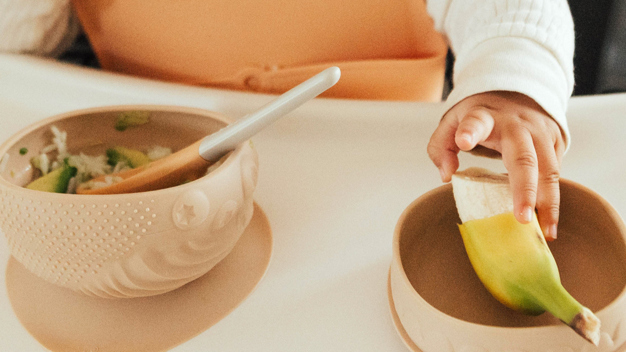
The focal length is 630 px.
The depth of the avocado slice located at 54,180 is 31.5 cm.
Going straight from the avocado slice located at 54,180 to the peeled banana located at 513,253 covers 22.0 cm.
At full length, the peeled banana measures close to 9.2 cm.
The peeled banana has a width of 3.2 cm.
The z-distance from the camera to the peeled banana is 26.1 cm.
